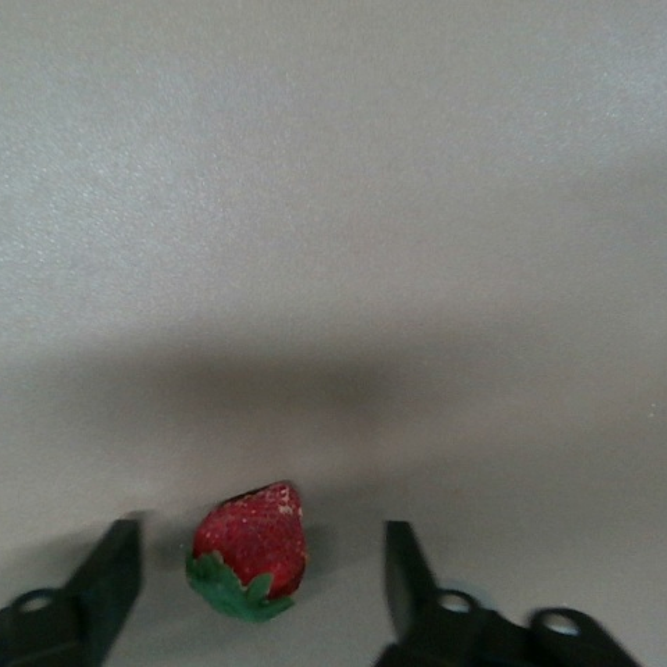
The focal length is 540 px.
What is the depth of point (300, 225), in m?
0.15
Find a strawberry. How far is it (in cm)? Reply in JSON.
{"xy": [246, 562], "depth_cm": 13.9}
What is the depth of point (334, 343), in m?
0.16
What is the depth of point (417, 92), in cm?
15.6
